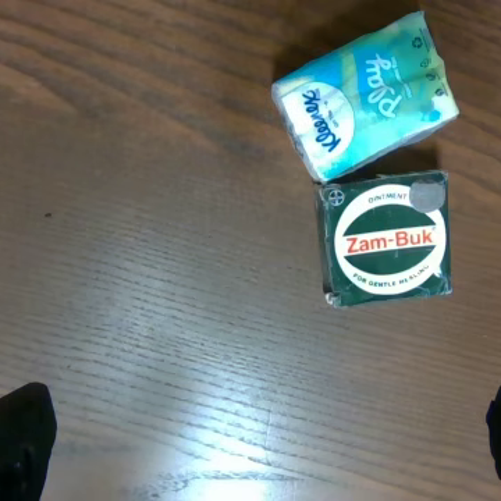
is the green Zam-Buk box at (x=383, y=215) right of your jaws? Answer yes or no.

yes

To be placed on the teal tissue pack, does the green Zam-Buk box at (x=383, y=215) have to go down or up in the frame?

up

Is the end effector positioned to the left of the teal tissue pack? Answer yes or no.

yes

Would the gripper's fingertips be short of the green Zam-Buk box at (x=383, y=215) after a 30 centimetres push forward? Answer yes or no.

no

